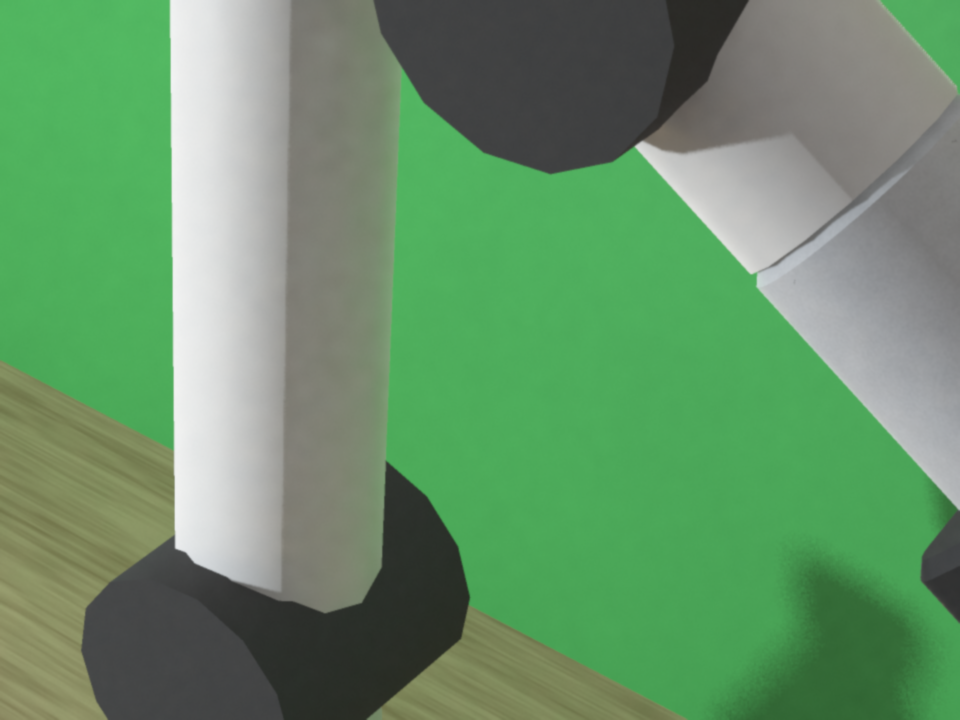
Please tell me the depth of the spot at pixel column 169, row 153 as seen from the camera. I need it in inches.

Roughly 47.1 in

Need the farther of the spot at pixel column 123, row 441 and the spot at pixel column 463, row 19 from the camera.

The spot at pixel column 123, row 441

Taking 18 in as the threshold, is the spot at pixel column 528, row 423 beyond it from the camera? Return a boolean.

True

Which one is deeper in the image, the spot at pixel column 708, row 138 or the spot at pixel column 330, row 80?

The spot at pixel column 330, row 80

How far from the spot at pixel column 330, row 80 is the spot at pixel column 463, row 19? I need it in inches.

Roughly 4.7 in

